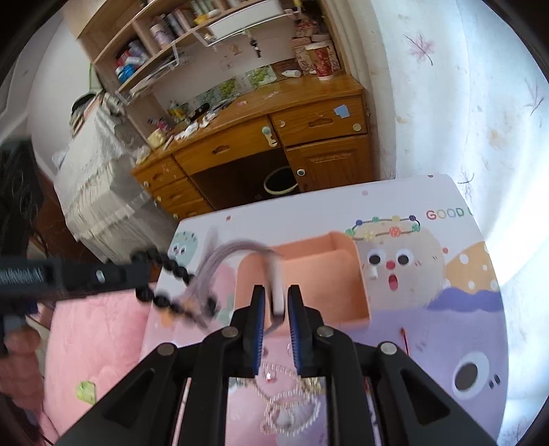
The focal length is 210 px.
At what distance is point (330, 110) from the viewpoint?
0.60m

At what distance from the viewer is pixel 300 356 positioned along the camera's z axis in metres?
0.07

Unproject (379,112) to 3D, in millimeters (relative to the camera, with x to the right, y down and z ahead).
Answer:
(293, -351, 464)

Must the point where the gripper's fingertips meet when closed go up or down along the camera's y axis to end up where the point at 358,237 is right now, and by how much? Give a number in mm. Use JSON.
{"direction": "up", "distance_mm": 35}

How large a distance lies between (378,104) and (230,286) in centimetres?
59.2

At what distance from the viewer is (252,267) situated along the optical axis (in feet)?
1.08

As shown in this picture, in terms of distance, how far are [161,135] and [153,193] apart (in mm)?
339

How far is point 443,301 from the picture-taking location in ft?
0.68

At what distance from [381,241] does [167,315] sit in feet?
1.38

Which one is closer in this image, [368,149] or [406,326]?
[406,326]

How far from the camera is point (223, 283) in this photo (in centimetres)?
36.4

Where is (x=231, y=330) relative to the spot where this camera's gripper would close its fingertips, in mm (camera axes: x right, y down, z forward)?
(-19, 2, -52)

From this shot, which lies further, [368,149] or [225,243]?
[368,149]

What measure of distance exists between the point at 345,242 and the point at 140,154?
1.10 m

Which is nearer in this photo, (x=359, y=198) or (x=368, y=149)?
(x=359, y=198)

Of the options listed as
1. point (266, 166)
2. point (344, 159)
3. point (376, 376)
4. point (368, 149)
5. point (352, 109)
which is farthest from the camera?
point (266, 166)

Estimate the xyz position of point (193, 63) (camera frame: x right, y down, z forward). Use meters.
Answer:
(-0.482, -1.013, 0.851)

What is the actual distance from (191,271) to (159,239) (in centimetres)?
101.4

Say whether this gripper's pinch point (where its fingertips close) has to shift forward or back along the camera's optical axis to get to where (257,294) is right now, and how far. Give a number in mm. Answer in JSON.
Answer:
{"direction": "back", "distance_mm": 23}

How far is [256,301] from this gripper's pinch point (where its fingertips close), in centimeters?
3.1

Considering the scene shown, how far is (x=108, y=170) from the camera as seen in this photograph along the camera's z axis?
35.50 inches

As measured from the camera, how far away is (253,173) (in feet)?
4.54

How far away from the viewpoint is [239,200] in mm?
1362

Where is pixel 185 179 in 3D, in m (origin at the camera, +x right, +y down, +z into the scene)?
(-0.447, -0.284, 0.950)

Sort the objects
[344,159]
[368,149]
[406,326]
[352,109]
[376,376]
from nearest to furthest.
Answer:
[376,376]
[406,326]
[352,109]
[368,149]
[344,159]

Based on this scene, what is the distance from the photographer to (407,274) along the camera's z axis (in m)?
0.25

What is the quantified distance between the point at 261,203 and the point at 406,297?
334mm
